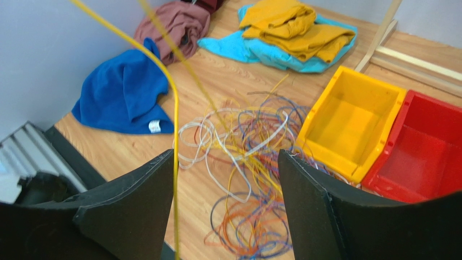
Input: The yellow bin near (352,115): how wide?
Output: approx. 12.1 cm
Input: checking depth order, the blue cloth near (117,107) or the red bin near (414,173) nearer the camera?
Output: the red bin
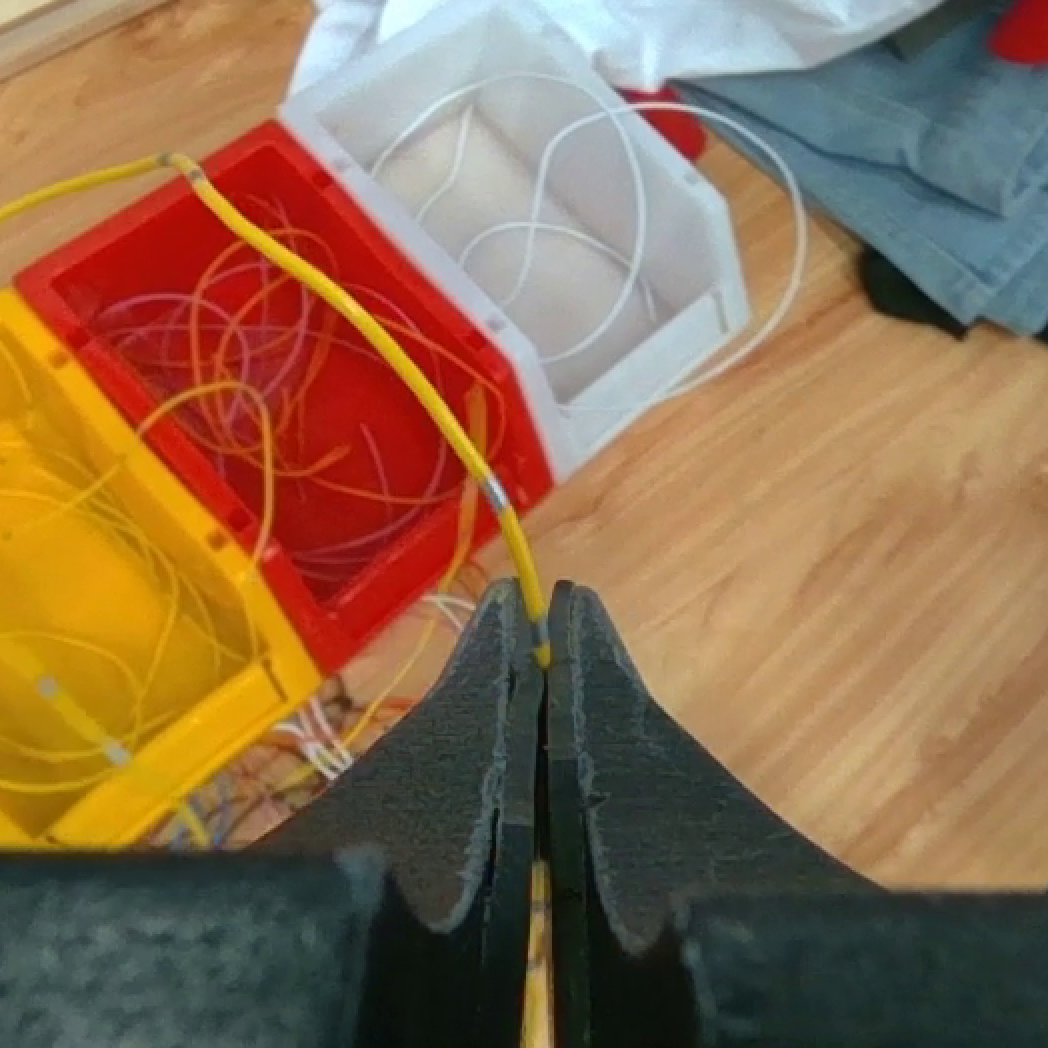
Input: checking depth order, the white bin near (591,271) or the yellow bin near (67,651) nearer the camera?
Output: the yellow bin
